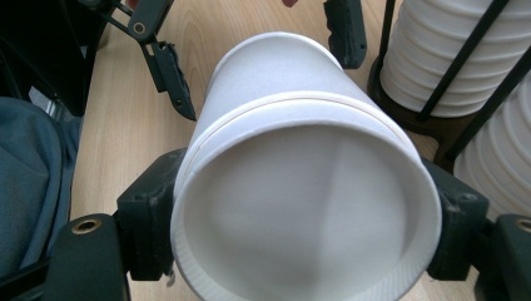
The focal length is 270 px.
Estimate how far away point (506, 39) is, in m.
0.151
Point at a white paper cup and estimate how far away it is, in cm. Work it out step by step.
Location: (294, 188)
Opposite edges: (180, 166), (423, 166)
Span in the image = 423 − 180 = 243 px
True span ≈ 5.7 cm
Distance from the camera = focal length × true span / span in the image = 270 × 5.7 / 243 = 6.3 cm
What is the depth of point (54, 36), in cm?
34.2
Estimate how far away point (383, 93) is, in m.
0.233
